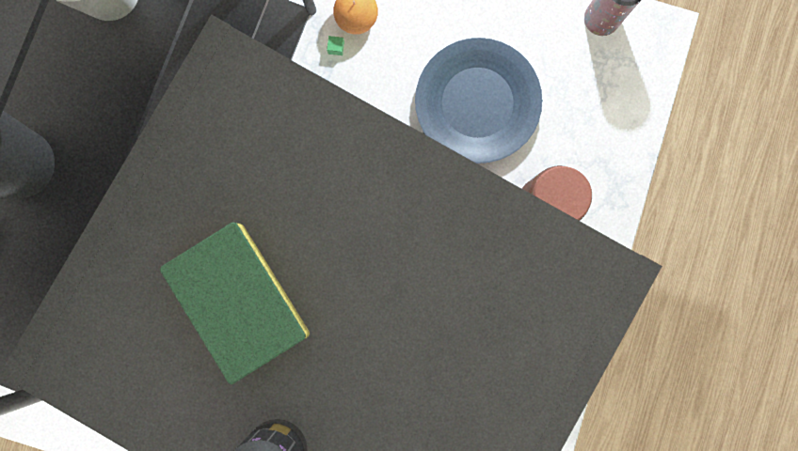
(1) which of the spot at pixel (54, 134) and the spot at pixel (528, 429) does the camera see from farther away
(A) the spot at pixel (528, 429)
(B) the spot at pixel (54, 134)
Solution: (B)
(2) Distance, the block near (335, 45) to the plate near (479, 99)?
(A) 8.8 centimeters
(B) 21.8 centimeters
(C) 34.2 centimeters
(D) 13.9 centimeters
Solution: (B)
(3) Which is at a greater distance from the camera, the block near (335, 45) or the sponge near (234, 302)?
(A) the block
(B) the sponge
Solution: (A)
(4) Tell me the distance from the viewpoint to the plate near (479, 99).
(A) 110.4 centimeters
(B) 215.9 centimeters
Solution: (A)
